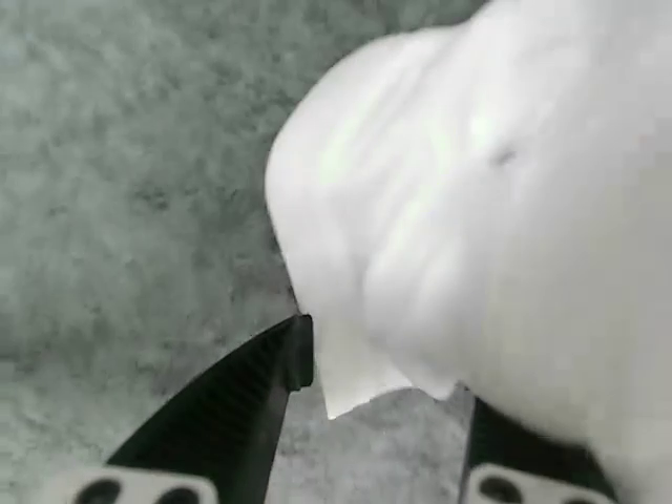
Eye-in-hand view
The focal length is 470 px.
Q: Can you tell if the point at (316, 425) is more than 3.5 inches away from the camera?
A: Yep
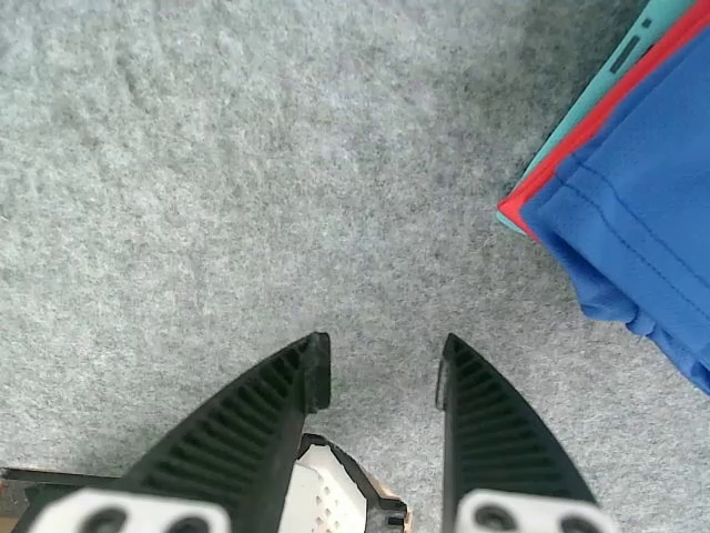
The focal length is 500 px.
Q: Can you tell if the point at (616, 98) is more than 3.8 inches away from the camera?
A: Yep
